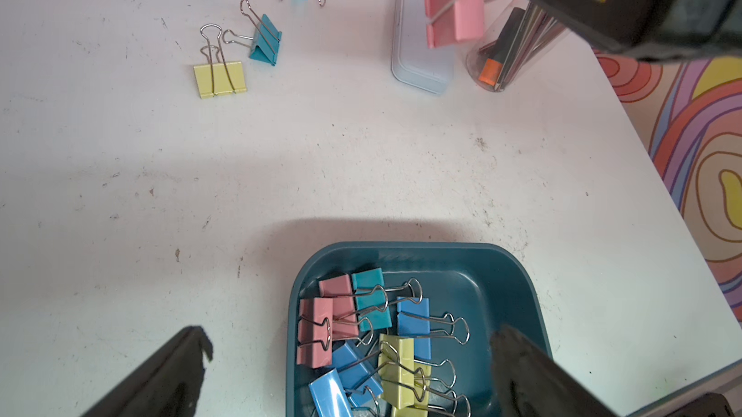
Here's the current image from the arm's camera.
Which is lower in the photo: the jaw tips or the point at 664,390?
the point at 664,390
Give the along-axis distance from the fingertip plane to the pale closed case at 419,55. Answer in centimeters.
39.3 centimeters
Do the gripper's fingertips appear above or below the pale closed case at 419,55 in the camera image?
below
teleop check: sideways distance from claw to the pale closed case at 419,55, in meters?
right 0.105 meters
